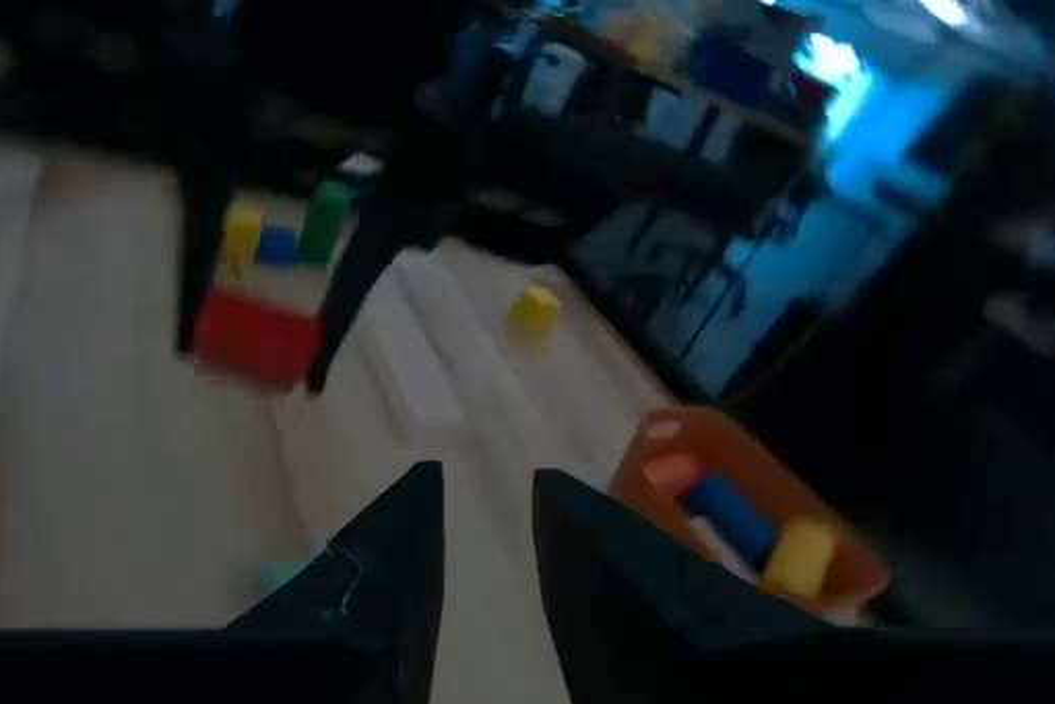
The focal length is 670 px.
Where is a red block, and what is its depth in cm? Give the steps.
Position in the image: (257, 339)
Opposite edges: (196, 322), (312, 359)
Size in the image = √((312 − 196)² + (359 − 322)²) = 122 px
Actual size ≈ 3.1 cm
Depth = focal length × actual size / size in the image = 670 × 3.1 / 122 = 17.0 cm
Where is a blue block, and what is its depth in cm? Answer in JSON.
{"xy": [717, 502], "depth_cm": 44.6}
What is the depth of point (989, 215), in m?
2.48
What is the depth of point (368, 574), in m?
0.07
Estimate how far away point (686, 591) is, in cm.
6.5
